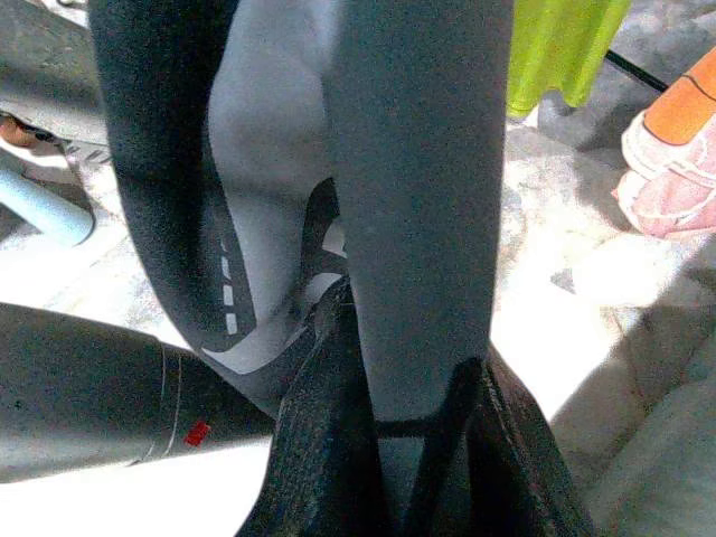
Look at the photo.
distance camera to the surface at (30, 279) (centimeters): 95
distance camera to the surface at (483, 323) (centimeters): 6
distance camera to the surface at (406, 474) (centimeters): 6
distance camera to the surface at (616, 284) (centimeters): 82
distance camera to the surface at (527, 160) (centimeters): 92
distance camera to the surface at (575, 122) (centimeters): 95
